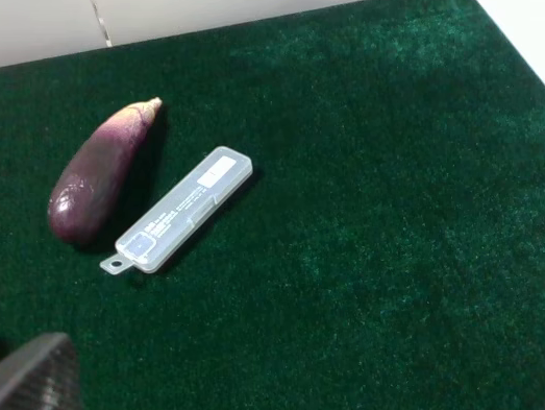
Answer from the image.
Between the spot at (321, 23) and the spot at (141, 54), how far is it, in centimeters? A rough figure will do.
19cm
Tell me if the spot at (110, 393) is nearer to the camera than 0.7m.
yep
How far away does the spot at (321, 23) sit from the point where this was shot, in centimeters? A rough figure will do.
66cm
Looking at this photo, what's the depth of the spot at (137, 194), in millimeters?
519mm
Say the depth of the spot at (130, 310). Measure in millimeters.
445mm
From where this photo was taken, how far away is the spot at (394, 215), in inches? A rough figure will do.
19in
